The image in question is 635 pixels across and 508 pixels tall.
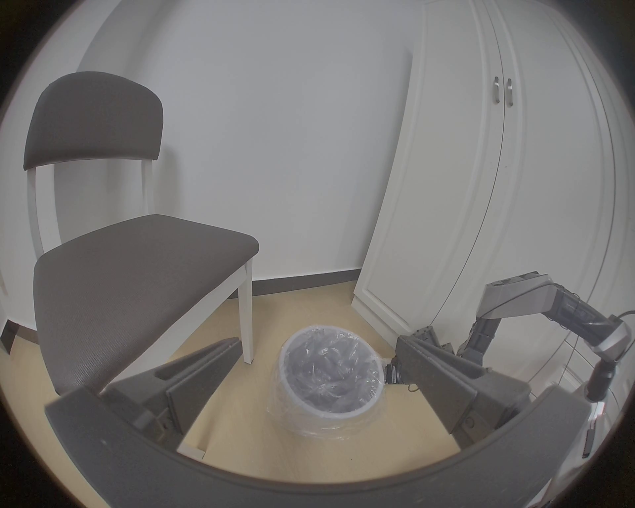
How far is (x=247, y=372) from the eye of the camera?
455 mm

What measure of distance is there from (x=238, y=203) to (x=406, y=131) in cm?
71.2

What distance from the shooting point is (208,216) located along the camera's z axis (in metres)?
0.554

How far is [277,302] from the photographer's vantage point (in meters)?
0.806

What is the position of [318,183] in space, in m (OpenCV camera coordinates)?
(0.005, -0.310, 0.723)

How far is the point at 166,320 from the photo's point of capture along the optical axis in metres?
0.142

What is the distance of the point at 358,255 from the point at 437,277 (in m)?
0.597

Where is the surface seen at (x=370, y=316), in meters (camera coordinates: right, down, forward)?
(0.258, 0.306, 0.785)

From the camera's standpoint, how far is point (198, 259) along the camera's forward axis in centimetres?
22.7

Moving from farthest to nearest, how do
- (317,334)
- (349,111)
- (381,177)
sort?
(381,177) > (349,111) > (317,334)

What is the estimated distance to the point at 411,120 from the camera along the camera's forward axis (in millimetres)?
505

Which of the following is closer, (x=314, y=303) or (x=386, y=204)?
(x=386, y=204)

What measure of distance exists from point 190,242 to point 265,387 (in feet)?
1.526

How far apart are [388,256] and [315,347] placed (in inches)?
17.96

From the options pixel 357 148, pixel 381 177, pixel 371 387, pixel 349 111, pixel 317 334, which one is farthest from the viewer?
pixel 381 177

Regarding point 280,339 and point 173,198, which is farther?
point 280,339

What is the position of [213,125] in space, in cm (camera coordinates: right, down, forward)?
(-34.5, -42.5, 42.8)

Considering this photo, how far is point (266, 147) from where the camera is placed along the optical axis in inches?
21.67

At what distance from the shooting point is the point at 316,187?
72.3 centimetres

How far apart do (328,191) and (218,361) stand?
0.782m

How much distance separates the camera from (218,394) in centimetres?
36.3

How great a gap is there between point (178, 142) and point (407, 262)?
904 mm
